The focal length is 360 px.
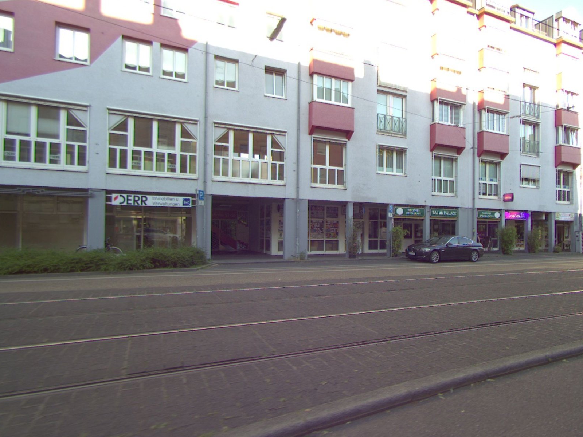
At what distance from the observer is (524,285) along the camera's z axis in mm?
8660

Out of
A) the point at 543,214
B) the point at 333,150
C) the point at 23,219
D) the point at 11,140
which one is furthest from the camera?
the point at 543,214

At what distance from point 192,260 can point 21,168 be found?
24.1 ft

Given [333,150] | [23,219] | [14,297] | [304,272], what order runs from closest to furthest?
[14,297], [304,272], [23,219], [333,150]

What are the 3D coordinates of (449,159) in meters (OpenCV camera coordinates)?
(10.55, -3.79, 23.33)

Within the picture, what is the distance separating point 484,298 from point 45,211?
21023 millimetres

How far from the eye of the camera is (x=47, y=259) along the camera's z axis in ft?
44.0

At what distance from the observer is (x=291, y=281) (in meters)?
10.1

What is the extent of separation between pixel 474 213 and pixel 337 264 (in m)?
12.4

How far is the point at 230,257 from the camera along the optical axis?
1905cm

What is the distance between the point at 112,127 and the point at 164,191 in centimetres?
330

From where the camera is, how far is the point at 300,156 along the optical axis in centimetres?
1897

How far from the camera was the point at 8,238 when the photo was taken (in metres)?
17.7

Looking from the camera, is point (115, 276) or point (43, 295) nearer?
point (43, 295)

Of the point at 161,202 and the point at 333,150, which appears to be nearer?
the point at 161,202

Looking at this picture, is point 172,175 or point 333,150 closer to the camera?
point 172,175

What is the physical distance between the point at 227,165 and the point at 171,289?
9715 mm

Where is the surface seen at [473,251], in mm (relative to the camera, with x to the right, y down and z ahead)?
(10438, 1807, 19919)

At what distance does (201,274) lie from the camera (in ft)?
43.1

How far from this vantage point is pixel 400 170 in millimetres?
21607

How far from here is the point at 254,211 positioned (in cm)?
2478

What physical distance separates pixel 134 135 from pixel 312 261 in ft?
37.4

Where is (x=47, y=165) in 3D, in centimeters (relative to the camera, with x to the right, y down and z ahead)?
(-969, -201, 1499)
